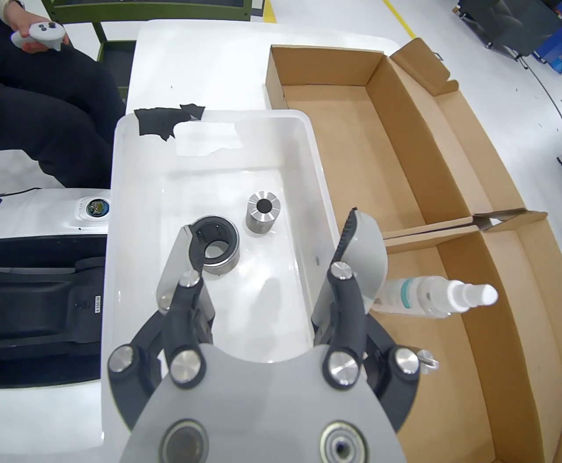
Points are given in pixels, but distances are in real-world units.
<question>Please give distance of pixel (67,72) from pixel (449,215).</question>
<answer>about 80.5 centimetres</answer>
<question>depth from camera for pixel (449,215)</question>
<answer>about 28.3 centimetres</answer>
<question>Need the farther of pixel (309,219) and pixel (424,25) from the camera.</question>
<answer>pixel (424,25)</answer>
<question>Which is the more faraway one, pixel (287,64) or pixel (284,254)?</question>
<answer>pixel (287,64)</answer>
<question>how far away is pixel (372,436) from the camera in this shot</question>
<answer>about 4.4 centimetres</answer>
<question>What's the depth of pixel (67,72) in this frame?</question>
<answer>about 43.0 centimetres</answer>
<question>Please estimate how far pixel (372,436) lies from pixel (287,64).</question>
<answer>about 42.6 centimetres</answer>
